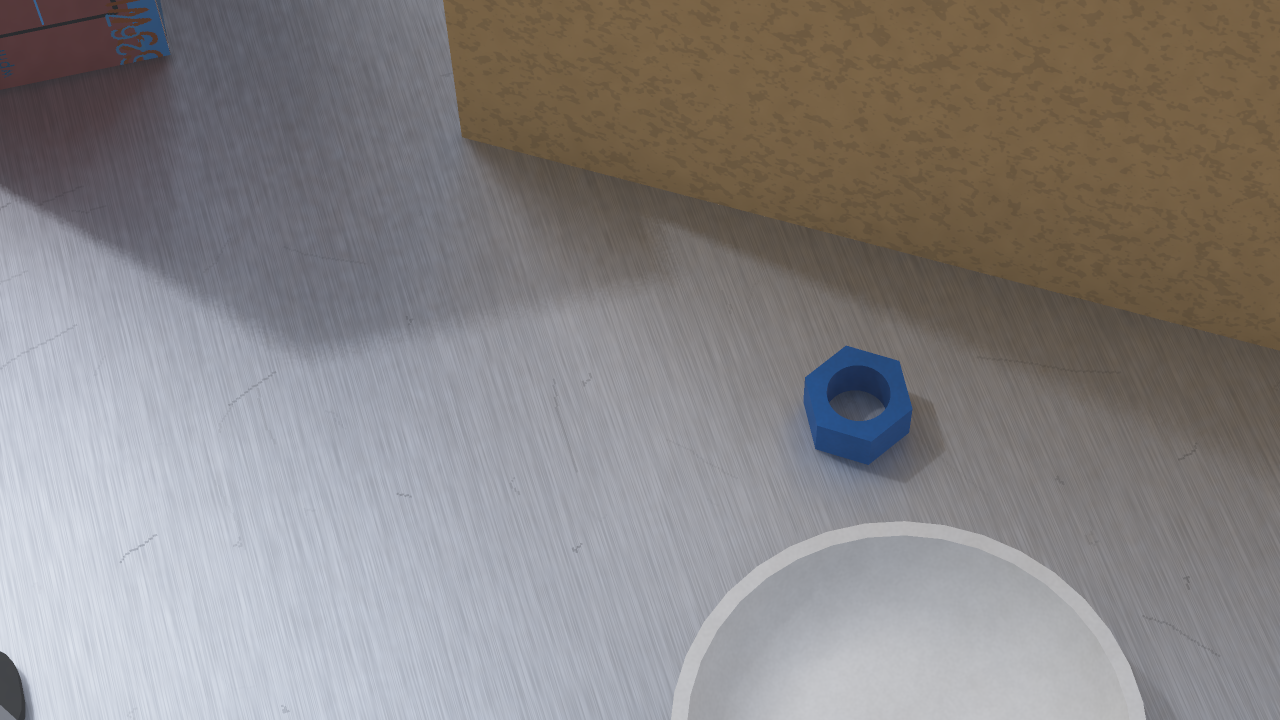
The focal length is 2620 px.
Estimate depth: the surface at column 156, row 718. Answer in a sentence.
The surface at column 156, row 718 has a depth from the camera of 49.9 cm.
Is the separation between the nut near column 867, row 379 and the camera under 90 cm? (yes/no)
yes
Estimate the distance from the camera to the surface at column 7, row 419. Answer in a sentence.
Relative to the camera, the surface at column 7, row 419 sits at a depth of 53.2 cm.
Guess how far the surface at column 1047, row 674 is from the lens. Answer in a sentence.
From the look of it, the surface at column 1047, row 674 is 49.1 cm from the camera.
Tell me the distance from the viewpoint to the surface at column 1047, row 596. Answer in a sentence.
From the look of it, the surface at column 1047, row 596 is 49.0 cm from the camera.
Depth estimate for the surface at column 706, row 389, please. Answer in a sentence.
The camera's distance to the surface at column 706, row 389 comes out to 53.2 cm.
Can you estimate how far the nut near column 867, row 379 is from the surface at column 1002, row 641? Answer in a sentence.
The real-world distance between the surface at column 1002, row 641 and the nut near column 867, row 379 is approximately 6.2 cm.
